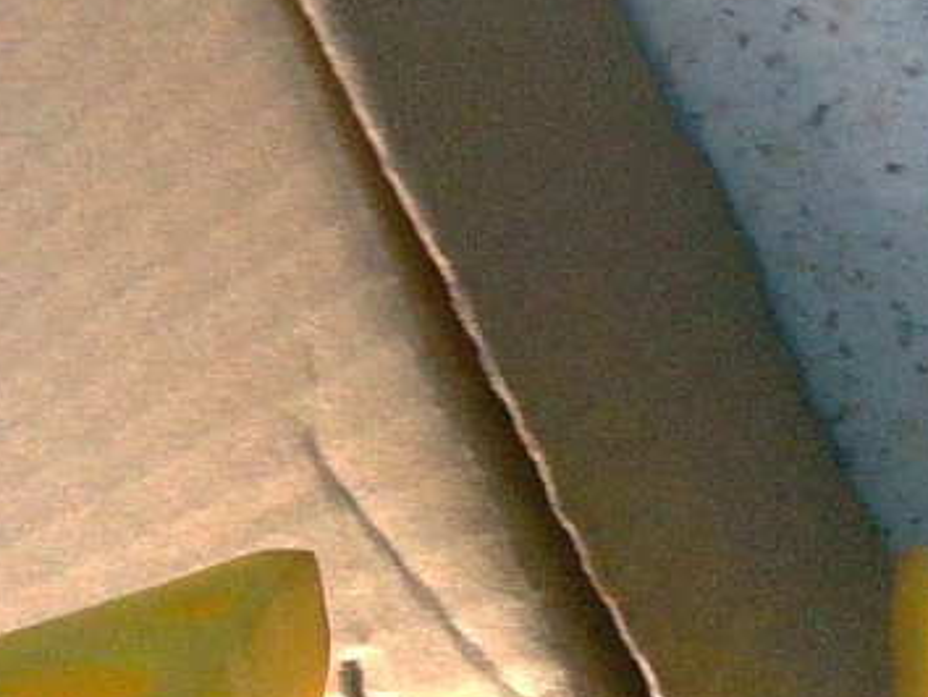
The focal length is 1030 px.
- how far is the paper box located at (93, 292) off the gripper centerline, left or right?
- Left by 6 centimeters.
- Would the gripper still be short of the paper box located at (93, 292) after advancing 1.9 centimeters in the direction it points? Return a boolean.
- True
